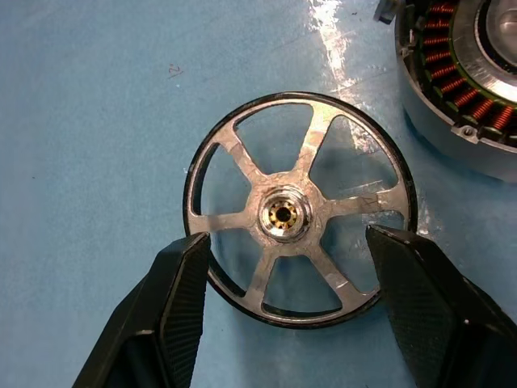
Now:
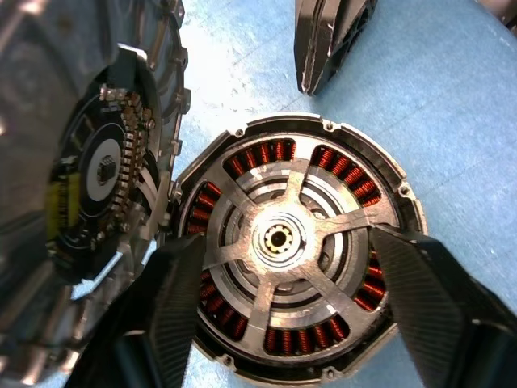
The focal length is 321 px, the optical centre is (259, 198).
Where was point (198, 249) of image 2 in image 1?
on the gripper
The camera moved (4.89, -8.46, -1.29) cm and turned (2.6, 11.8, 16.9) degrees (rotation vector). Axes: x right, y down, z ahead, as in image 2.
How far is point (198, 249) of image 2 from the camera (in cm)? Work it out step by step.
Same point in image 1: it moves with the camera, so can't triangulate
Depth ≈ 9.8 cm
